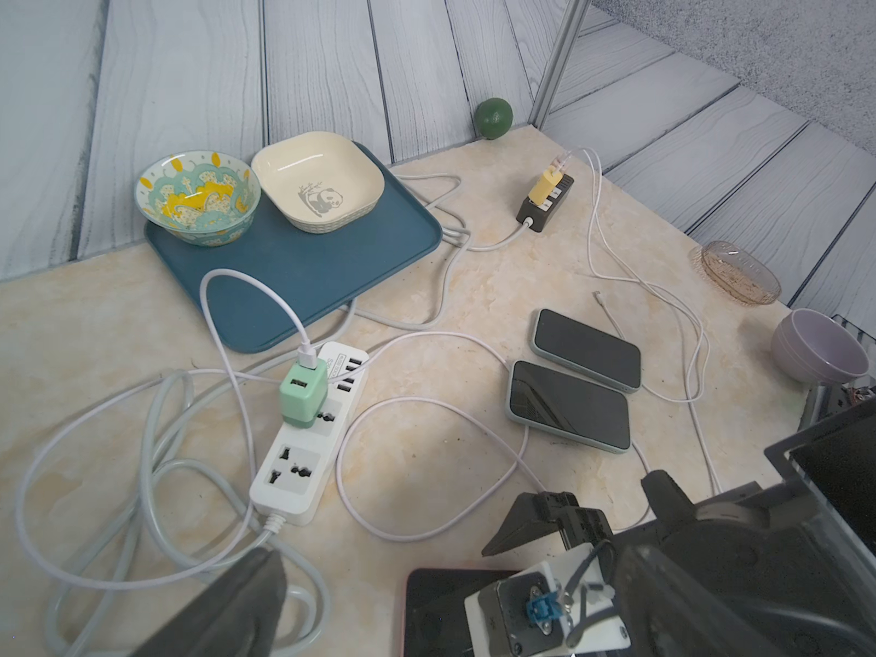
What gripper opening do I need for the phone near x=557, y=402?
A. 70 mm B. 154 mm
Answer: A.
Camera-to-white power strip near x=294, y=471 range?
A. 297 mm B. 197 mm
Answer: A.
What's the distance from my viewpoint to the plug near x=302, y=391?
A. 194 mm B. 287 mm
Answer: B.
